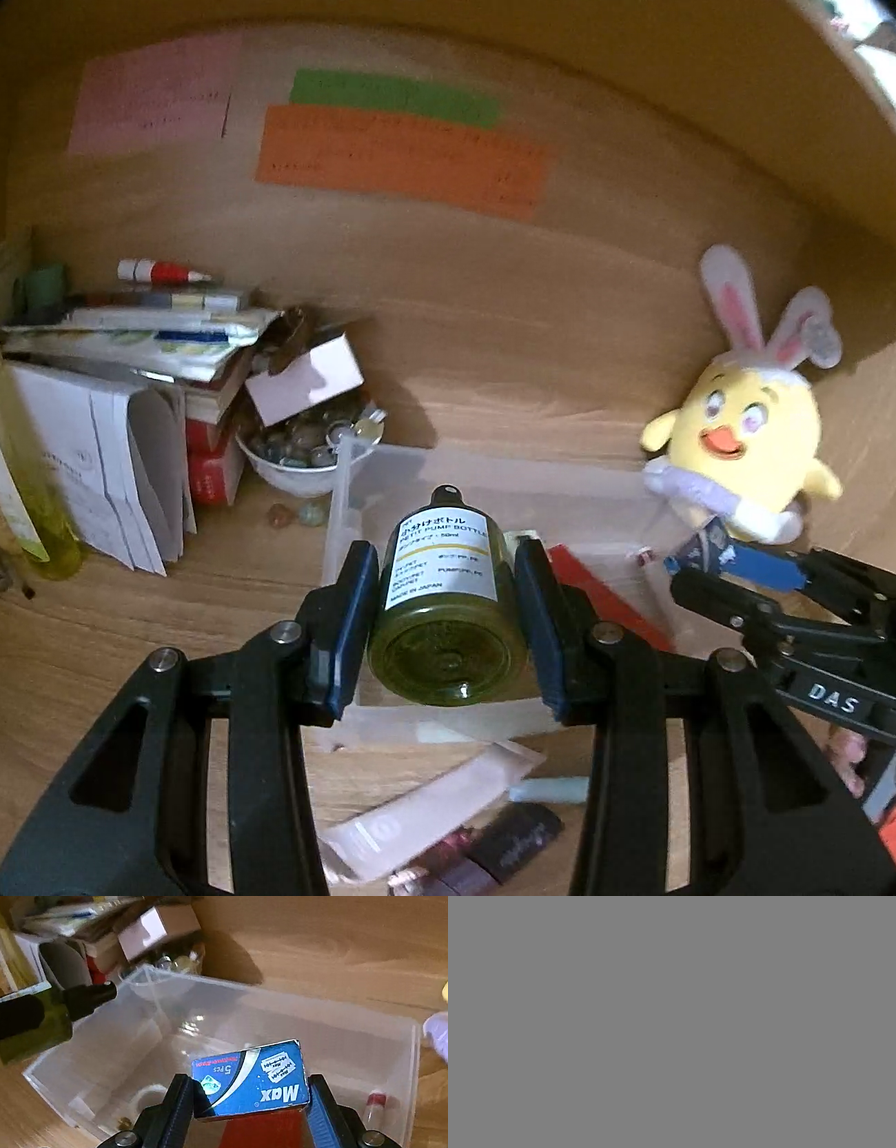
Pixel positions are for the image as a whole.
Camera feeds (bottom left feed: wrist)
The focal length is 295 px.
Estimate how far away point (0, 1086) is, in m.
0.273
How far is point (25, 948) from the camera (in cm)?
28.8
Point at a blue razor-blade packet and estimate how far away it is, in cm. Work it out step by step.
Position in the image: (252, 1086)
Endpoints: (200, 1088), (305, 1072)
Apparent span = √((305 − 200)² + (1088 − 1072)²) = 106 px
Real span ≈ 4.2 cm
Depth = focal length × real span / apparent span = 295 × 4.2 / 106 = 11.7 cm
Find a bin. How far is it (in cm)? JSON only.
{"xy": [409, 1075], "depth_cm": 15.6}
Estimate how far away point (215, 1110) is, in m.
0.111
